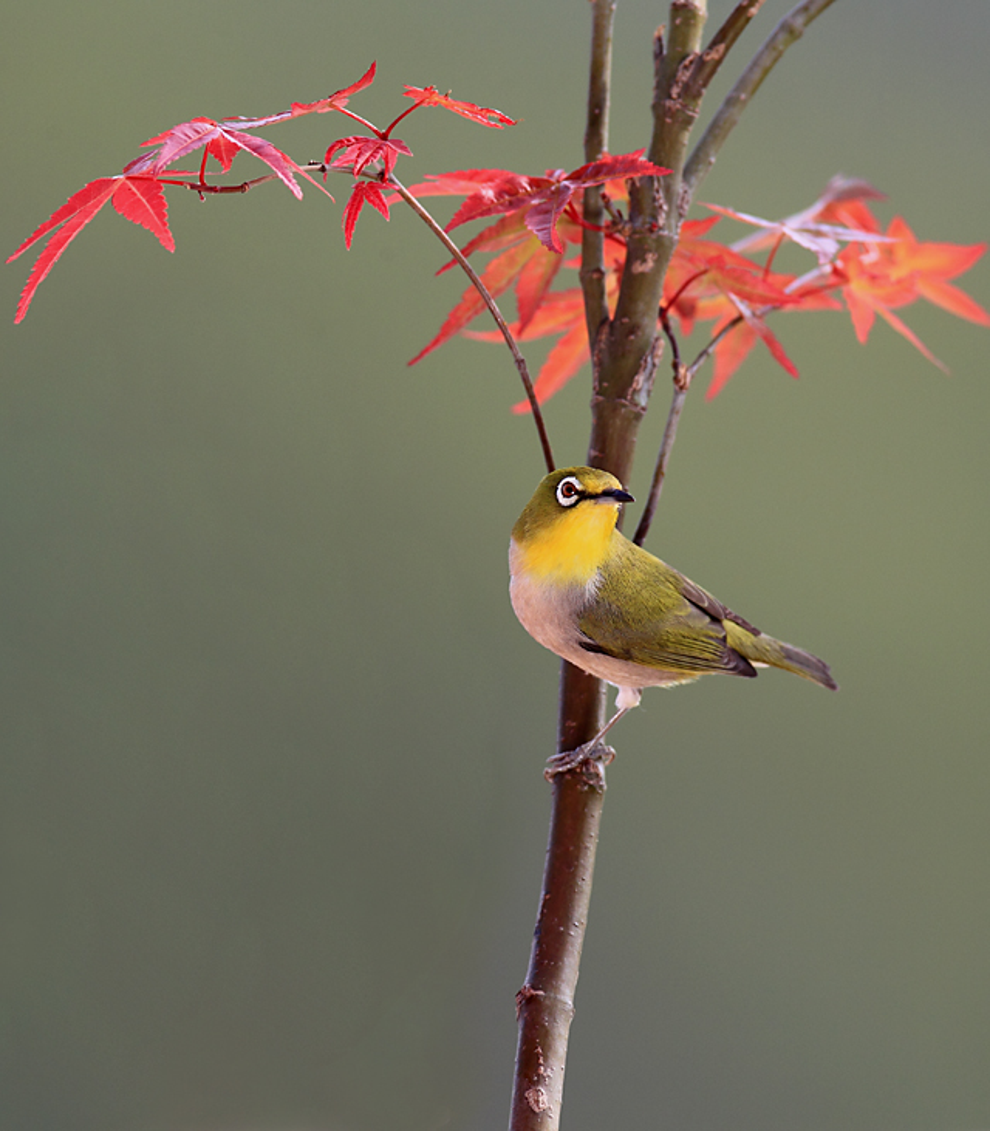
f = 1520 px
Q1. The bird @ (624, 601) — depth?
A1. ~0.453 metres

Q2. Compare the depth of the surface at (568, 768) and the maple leaf cluster @ (221, 147); which is closer to the camera?
A2. The maple leaf cluster @ (221, 147)

Q3. What's the depth of the thin twig @ (489, 305) in this frame?
A3. ~0.437 metres

Q4. What's the depth of the red maple leaf @ (217, 149) in this frame?
A4. ~0.390 metres

